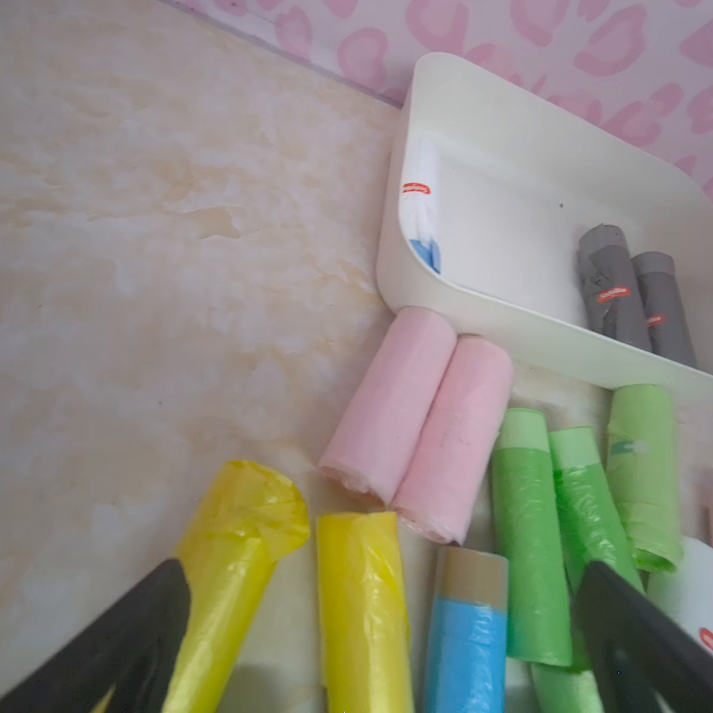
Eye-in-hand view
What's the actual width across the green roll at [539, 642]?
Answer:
1.5 inches
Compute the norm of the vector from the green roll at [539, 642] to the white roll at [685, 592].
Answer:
5.1 inches
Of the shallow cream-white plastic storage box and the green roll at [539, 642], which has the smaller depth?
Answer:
The green roll
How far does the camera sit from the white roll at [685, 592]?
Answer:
10.9 inches
